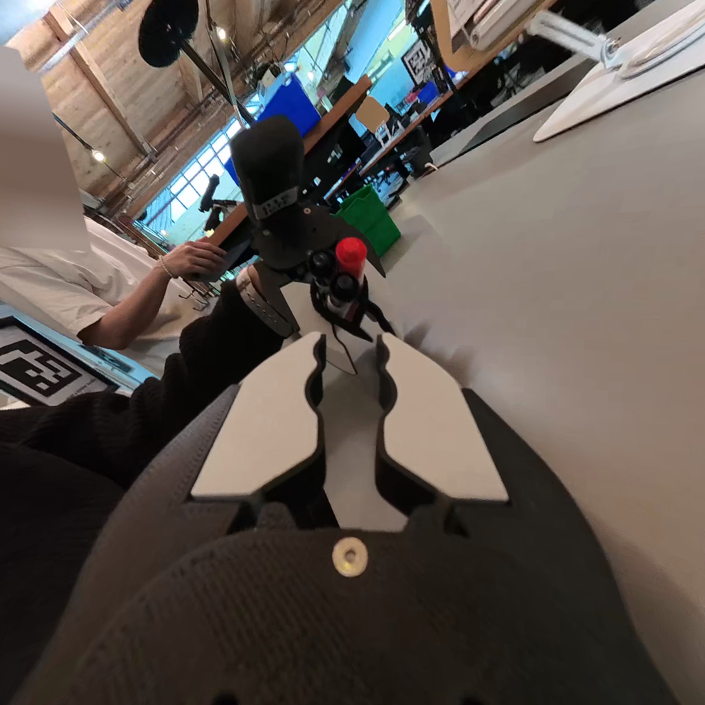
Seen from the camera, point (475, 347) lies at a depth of 22 cm.
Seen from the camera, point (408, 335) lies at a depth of 30 cm.
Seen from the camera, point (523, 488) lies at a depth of 7 cm.
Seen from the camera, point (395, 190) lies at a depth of 84 cm.
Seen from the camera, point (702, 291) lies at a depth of 14 cm.
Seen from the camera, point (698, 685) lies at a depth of 8 cm.
